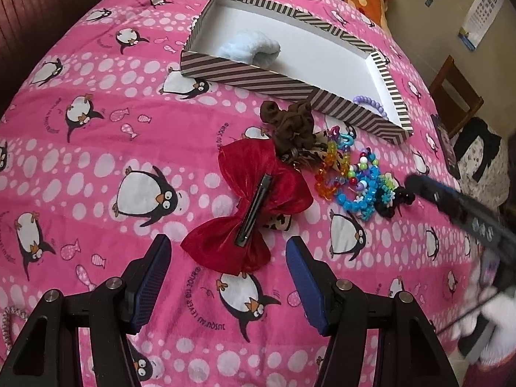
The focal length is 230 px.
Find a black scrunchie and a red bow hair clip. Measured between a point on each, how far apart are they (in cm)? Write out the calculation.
Black scrunchie: at (392, 203), depth ≈ 21.4 cm
Red bow hair clip: at (256, 203), depth ≈ 16.0 cm
Difference in the image plane ≈ 17.3 cm
Depth difference = 21.4 − 16.0 = 5.4 cm
Total distance = √(difference in the image plane² + depth difference²) = √(17.3² + 5.4²) = 18.1 cm
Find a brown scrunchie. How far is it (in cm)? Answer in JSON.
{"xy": [291, 122], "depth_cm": 17.2}
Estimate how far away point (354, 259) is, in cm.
19.1
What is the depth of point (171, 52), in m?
0.24
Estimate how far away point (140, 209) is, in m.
0.17
